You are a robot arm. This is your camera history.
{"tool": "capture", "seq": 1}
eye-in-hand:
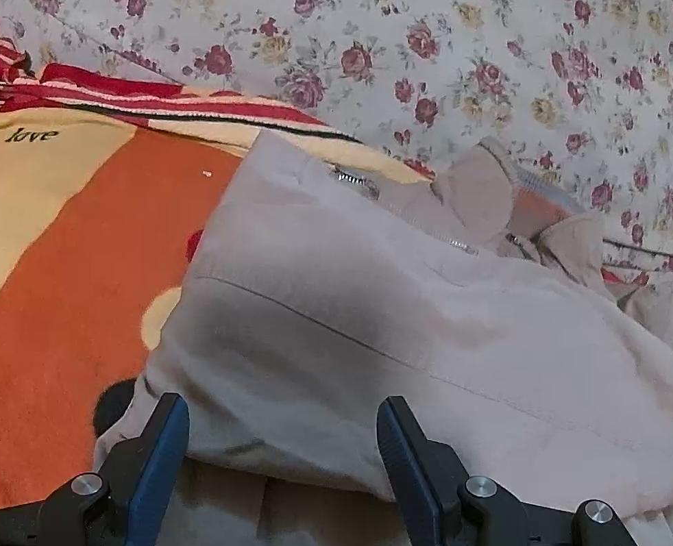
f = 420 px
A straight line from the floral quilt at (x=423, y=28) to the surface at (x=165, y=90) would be 9 inches long.
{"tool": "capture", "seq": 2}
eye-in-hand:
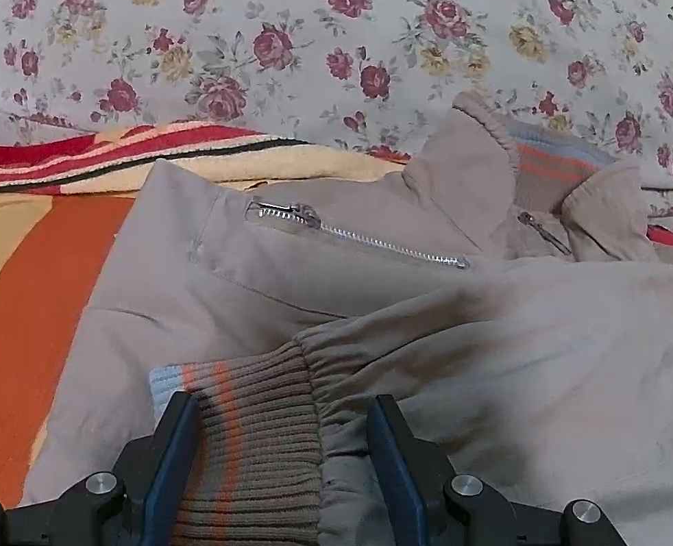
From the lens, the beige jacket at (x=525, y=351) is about 5 inches away.
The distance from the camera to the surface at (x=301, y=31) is 9 inches.
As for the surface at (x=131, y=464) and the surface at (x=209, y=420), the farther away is the surface at (x=209, y=420).
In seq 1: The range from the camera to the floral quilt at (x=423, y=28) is 12 inches.
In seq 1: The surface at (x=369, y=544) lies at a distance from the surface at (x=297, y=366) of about 3 inches.
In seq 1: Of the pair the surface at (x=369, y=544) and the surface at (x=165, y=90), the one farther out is the surface at (x=165, y=90).
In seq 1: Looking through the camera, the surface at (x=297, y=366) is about 5 inches away.
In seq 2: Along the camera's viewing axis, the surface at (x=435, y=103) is 10 inches out.
